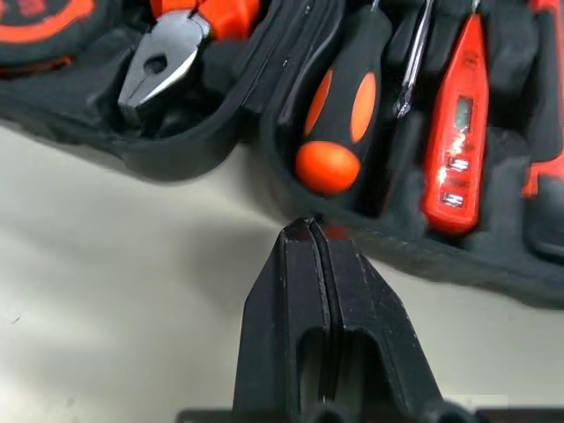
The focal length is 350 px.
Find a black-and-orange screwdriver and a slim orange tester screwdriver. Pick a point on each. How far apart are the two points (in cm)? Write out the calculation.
Black-and-orange screwdriver: pixel (344, 110), depth: about 11.3 cm
Slim orange tester screwdriver: pixel (456, 141), depth: about 11.7 cm
Offset across the image: about 4.0 cm
Depth offset = 11.7 - 11.3 = 0.4 cm
Straight-line distance = sqrt(offset across the image^2 + depth offset^2) = sqrt(4.0^2 + 0.4^2) = 4.0 cm
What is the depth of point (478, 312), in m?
0.111
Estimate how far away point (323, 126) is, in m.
0.112
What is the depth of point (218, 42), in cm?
12.8
